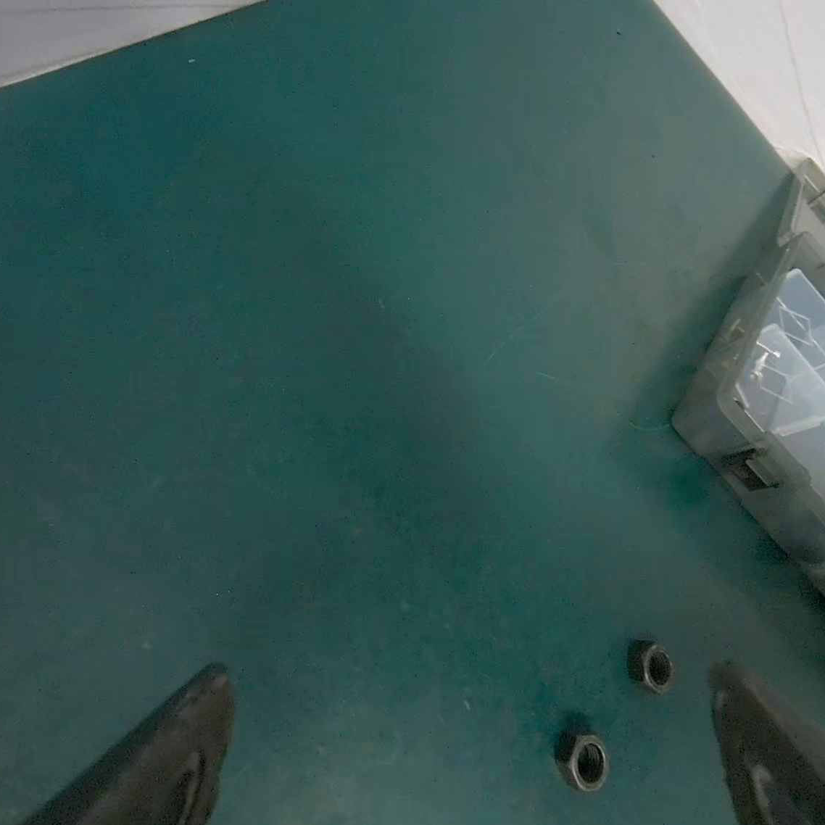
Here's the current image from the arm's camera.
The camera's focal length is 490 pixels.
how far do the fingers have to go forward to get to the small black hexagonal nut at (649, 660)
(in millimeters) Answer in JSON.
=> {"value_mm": 114}
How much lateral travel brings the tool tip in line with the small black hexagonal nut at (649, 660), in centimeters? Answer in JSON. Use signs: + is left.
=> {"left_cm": -10}
